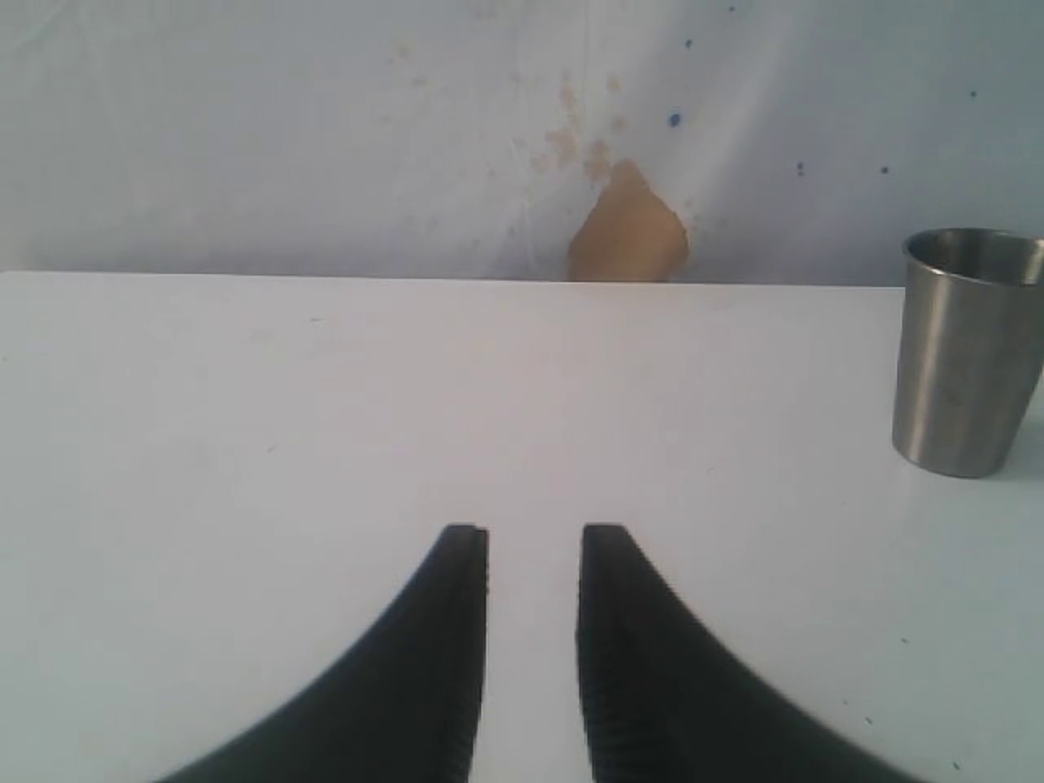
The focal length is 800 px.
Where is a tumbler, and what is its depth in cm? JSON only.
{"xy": [966, 349], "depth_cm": 41.3}
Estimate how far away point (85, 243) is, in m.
0.788
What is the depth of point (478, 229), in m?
0.746
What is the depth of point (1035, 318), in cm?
39.1
